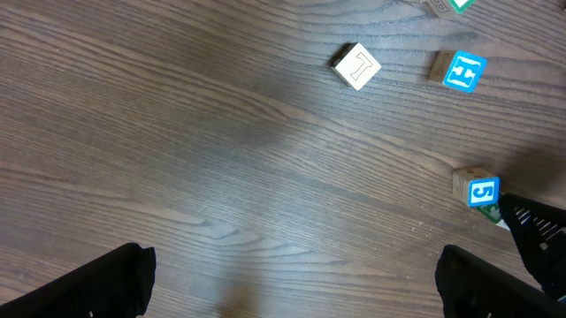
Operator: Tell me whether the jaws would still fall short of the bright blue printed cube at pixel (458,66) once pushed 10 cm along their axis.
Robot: yes
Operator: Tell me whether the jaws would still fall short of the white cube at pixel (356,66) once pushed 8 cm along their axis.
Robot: yes
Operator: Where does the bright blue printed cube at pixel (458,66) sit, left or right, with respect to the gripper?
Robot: right
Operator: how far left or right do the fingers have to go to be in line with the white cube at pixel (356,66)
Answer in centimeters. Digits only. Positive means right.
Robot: 6.4
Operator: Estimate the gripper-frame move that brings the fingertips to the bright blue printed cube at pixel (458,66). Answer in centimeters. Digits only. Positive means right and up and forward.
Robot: (15.4, 3.5, 19.2)
